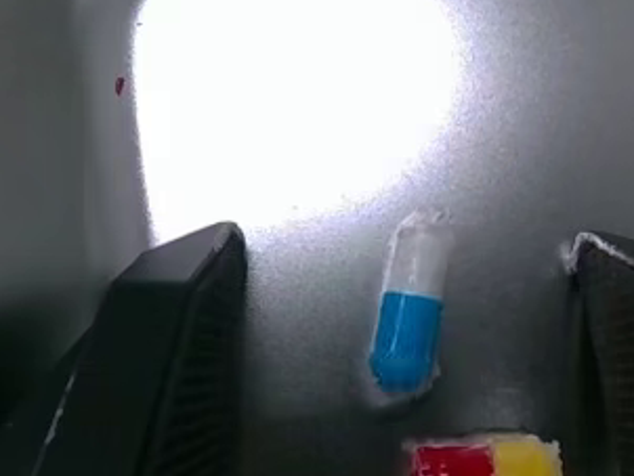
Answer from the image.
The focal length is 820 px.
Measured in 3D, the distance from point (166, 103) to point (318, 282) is 3.1 centimeters.
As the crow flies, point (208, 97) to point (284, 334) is 3.3 centimeters.
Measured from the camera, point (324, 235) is 11.0 centimeters away.
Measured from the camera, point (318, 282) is 10.9 centimeters away.
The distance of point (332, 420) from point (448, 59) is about 5.2 centimeters.
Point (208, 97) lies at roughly 11.0 centimeters from the camera.
